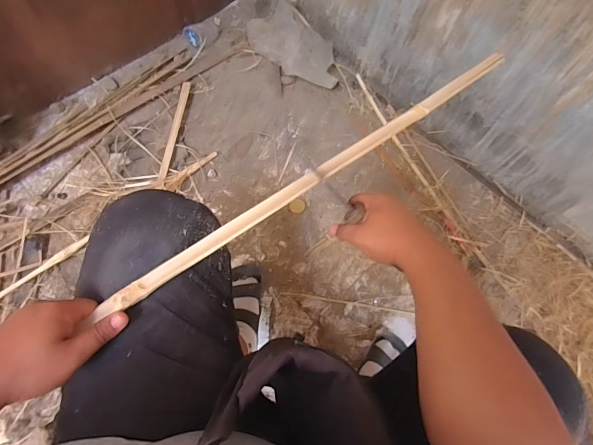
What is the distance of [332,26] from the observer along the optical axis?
3.335 ft

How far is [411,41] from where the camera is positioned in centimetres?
85.7

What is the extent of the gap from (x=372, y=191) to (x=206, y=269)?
594 mm

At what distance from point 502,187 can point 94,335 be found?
3.123 feet

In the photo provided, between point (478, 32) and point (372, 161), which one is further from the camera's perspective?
point (372, 161)

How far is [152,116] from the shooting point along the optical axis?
962 millimetres

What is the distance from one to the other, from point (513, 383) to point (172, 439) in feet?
0.993

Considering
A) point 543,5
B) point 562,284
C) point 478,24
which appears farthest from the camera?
point 562,284

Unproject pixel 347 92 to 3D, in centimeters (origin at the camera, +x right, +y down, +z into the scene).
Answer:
(15.0, -38.3, 104.9)

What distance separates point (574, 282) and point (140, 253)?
908 mm

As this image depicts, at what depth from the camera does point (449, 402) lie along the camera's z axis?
31.8 cm

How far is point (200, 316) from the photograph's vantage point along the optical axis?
0.420 m

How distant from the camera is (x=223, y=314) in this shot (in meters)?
0.446

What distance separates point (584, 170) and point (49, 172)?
4.083 ft

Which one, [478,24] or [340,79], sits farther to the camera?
[340,79]

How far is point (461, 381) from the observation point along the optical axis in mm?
314

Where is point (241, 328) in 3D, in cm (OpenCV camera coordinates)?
(-10.1, 19.4, 65.0)

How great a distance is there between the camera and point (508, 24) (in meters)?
0.682

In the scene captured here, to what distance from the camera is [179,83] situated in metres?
1.004

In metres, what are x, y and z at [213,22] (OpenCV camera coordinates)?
(-0.260, -0.629, 1.113)

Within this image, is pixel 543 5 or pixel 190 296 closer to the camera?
pixel 190 296

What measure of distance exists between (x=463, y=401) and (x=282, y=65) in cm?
97.6

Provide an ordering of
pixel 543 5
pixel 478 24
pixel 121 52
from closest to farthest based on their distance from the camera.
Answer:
pixel 543 5
pixel 478 24
pixel 121 52
